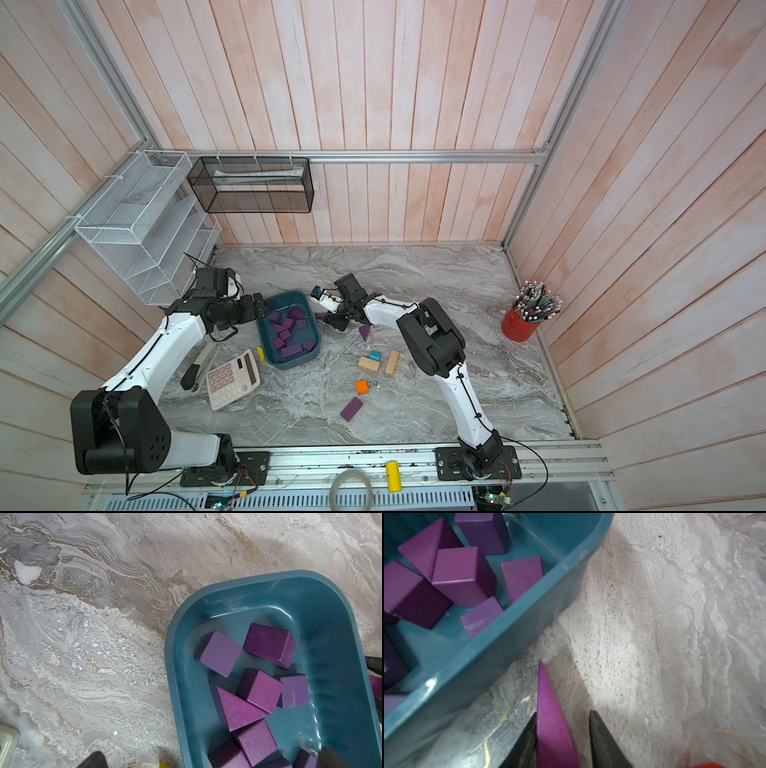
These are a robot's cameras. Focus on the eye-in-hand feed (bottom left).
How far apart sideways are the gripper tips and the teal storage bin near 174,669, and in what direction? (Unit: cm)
2.6 cm to the left
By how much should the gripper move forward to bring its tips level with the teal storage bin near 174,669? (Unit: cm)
6.9 cm
